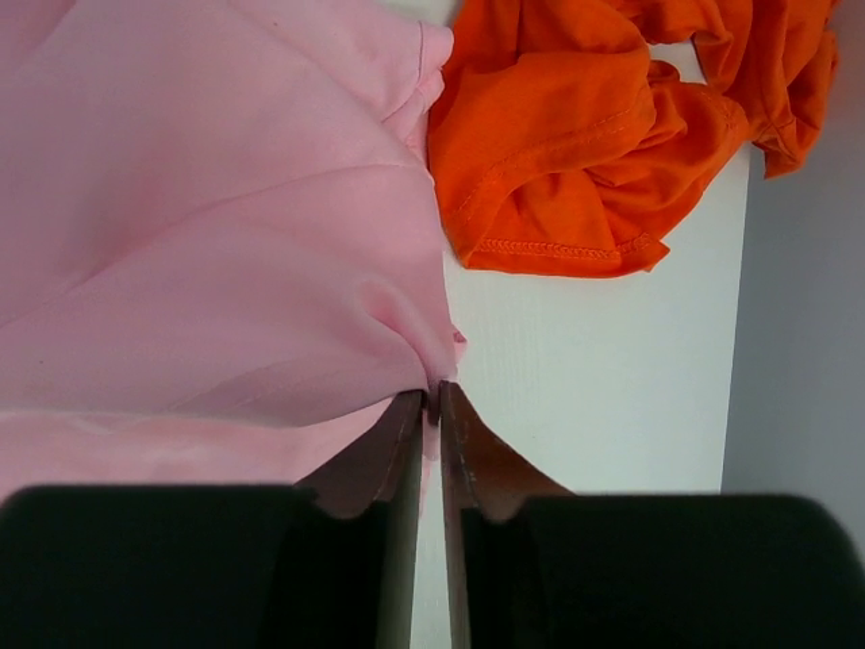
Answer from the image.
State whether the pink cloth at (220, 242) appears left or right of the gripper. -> left
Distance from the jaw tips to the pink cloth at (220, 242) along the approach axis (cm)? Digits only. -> 7.2
